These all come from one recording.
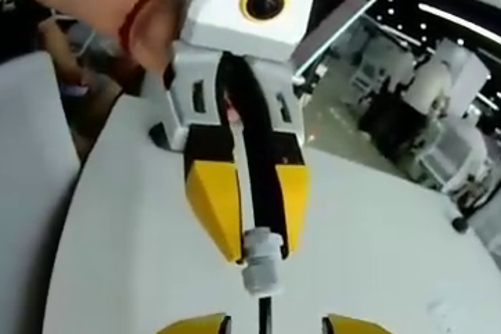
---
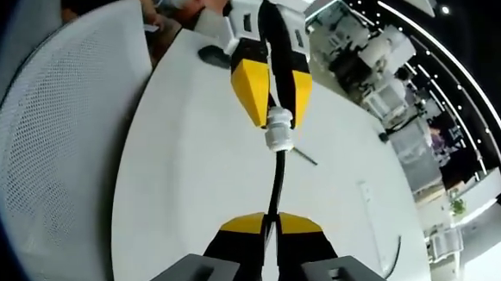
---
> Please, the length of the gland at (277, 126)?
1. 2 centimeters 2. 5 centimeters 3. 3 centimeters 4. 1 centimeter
3.
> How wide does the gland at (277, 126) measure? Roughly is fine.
2 centimeters.
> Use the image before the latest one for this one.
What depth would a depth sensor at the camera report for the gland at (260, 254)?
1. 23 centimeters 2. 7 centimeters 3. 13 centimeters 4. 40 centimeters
3.
